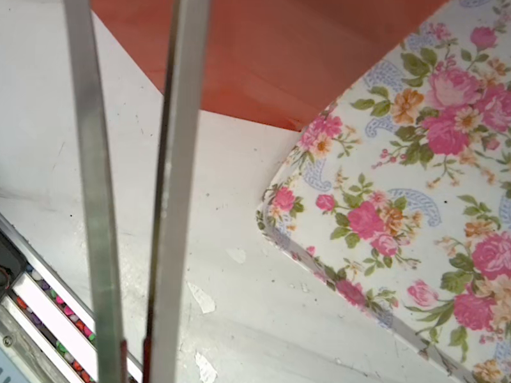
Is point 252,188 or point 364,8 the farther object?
point 252,188

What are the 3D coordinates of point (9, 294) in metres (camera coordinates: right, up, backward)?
(-0.237, -0.096, -0.376)

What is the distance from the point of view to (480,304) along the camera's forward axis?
37.4 cm

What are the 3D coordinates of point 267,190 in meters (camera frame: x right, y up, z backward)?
(0.005, 0.001, -0.354)

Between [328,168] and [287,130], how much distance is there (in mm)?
42

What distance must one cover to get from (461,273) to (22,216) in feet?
1.19

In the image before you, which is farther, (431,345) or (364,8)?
(431,345)

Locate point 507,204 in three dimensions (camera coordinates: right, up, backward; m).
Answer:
(0.169, -0.008, -0.371)

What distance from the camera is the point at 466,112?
36.9cm

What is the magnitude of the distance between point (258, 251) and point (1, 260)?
0.24 m

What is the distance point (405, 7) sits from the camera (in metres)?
0.13

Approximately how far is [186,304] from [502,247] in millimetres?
234

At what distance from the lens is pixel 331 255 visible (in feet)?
1.22

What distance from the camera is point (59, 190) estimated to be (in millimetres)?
369

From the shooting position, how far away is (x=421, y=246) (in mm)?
371

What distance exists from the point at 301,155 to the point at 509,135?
0.14 metres

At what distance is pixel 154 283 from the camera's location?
85 mm

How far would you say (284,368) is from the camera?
14.79 inches

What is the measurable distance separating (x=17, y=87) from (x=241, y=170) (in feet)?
0.73

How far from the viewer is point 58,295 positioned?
37.7 cm
